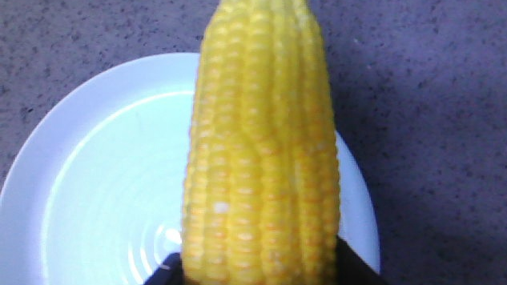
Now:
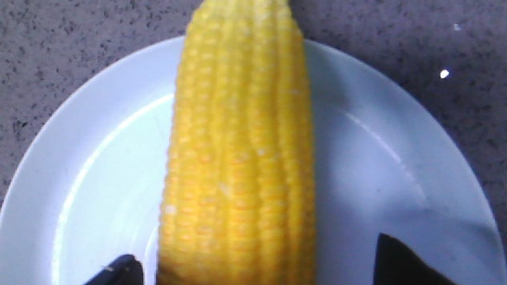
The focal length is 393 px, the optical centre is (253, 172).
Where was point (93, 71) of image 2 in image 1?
[91, 73]
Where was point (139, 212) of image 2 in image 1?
[117, 188]
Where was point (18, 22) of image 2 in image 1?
[34, 27]
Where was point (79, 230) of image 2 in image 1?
[67, 198]
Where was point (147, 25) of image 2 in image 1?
[138, 40]
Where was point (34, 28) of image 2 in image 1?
[47, 33]
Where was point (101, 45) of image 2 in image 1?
[100, 52]
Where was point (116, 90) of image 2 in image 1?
[108, 90]
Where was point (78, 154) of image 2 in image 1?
[73, 138]
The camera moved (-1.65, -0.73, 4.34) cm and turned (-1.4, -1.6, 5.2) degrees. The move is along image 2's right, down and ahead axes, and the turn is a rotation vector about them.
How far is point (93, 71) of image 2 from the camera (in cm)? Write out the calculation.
In image 1: (91, 73)
Lens distortion: small
With the camera's turn undone = (91, 73) rotated by (1.4, 1.6, -5.2) degrees = (94, 78)
Parallax in y = 78 - 71 = 7 px, too small to triangulate
Depth ≈ 17.4 cm
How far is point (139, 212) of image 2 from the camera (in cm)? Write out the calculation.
In image 1: (117, 188)
Lens distortion: small
With the camera's turn undone = (117, 188) rotated by (1.4, 1.6, -5.2) degrees = (131, 190)
Parallax in y = 190 - 212 = -22 px
Pixels from centre = 190 - 172 = 18 px
Depth = (focal length × move down - pixels from centre × move ahead) / parallax = (393 × (-0.73) - 18 × 4.34) / (-22) = (-286.89 - 78.12) / (-22) = -365.01 / (-22) = 16.6 cm
